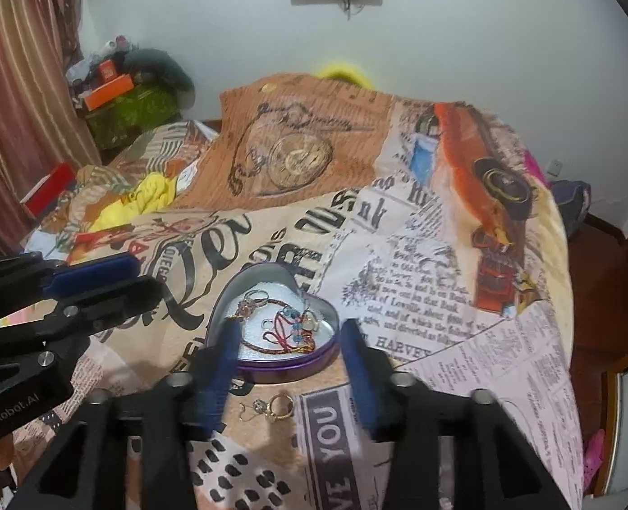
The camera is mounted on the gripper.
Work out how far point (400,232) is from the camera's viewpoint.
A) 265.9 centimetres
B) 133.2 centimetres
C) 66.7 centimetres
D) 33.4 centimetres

D

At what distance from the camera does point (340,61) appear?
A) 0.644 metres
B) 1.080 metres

B

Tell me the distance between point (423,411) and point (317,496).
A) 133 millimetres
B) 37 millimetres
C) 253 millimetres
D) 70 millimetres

A

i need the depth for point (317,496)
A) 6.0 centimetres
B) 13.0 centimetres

B

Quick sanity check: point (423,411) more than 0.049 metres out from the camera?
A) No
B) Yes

B

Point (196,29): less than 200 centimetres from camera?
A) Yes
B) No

A

